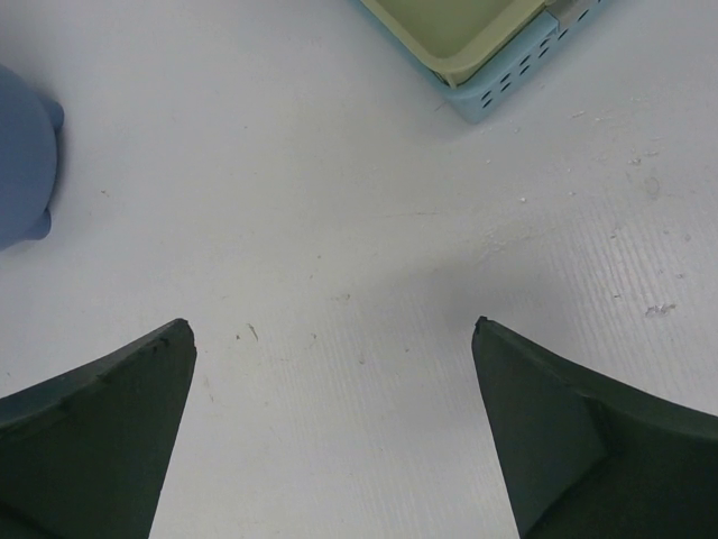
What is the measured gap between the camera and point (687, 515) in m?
0.06

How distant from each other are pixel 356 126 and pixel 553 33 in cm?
15.3

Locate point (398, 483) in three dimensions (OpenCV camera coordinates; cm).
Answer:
(3.0, 16.1, 36.5)

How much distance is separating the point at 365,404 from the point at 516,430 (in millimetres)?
269

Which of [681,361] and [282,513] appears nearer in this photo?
[681,361]

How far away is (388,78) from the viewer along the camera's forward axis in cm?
38.0

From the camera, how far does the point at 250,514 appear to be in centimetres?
40.3

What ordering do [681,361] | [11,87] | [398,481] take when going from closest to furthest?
[681,361], [398,481], [11,87]

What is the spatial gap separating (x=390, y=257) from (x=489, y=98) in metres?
0.13

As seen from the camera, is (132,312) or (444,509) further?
(132,312)

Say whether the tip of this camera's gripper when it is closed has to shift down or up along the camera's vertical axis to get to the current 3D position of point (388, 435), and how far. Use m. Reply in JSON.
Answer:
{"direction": "down", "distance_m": 0.107}

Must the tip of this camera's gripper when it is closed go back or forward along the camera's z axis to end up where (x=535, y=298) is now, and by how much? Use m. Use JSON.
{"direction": "forward", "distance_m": 0.191}

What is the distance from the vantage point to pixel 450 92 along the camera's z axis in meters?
0.28

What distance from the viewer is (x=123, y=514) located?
9.8 cm

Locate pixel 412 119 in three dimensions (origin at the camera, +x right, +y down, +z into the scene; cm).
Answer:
(4.0, -11.4, 37.3)

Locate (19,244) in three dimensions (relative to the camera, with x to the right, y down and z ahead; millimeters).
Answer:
(-369, -28, 506)

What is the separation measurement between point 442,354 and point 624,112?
20.4cm

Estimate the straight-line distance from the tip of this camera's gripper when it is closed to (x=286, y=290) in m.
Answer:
0.26

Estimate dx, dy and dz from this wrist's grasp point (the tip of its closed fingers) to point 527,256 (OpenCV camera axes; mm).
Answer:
(125, -28, 194)

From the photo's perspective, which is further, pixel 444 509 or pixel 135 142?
pixel 135 142

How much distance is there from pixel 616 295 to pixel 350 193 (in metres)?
0.20

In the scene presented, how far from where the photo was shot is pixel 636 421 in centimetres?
7.5

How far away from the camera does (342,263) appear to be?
38.6cm

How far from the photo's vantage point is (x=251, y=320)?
410 mm

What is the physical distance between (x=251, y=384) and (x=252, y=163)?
0.19 m

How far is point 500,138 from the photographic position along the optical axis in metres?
0.35

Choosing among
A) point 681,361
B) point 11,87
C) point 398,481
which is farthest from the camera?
point 11,87
